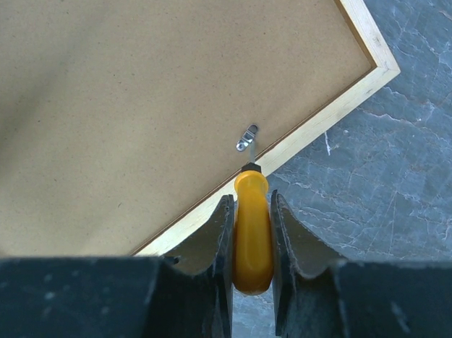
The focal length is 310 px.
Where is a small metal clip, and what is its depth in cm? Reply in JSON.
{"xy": [247, 137], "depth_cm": 23.8}
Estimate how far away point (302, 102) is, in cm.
24.2
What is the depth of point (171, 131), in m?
0.227
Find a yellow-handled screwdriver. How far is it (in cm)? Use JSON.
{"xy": [252, 237], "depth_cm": 9.3}
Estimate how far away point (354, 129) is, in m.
0.261
